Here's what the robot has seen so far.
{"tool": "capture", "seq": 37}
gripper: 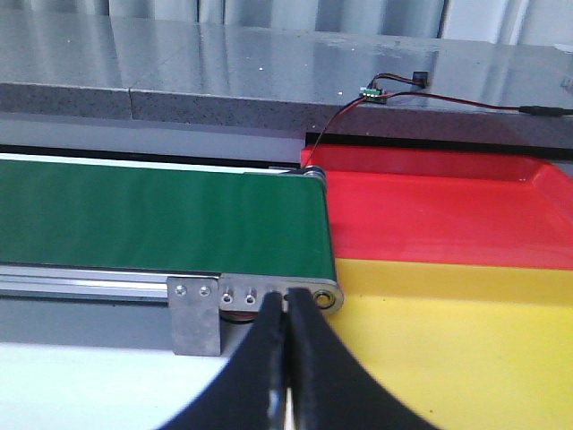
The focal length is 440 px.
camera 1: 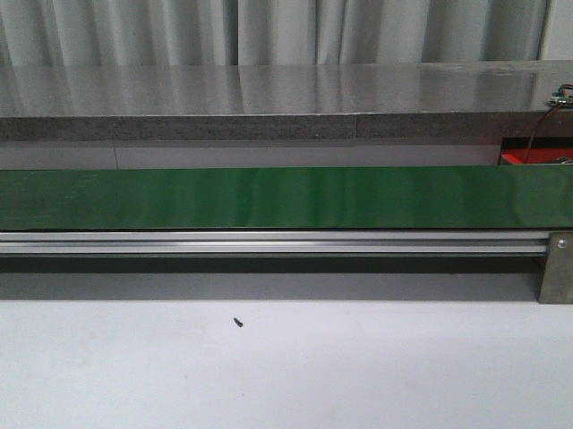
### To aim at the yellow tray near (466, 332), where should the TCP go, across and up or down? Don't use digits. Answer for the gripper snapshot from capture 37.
right: fourteen centimetres; down: fourteen centimetres

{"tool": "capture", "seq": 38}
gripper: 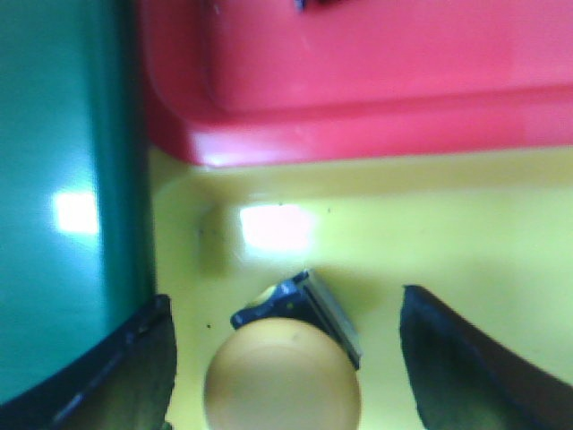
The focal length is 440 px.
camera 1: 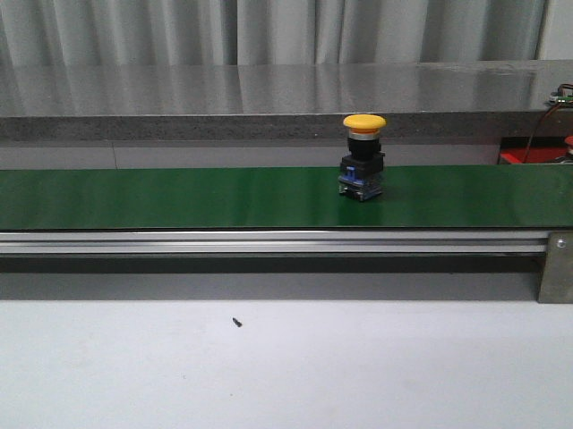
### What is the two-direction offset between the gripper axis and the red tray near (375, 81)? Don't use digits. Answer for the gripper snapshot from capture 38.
right: three centimetres; up: six centimetres

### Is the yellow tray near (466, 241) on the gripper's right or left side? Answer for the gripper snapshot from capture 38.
right

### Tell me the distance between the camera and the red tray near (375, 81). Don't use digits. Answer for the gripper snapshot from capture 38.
eighteen centimetres

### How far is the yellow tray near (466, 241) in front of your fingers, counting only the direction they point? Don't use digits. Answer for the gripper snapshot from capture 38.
six centimetres

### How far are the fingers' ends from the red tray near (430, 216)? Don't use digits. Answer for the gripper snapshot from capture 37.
forty-one centimetres

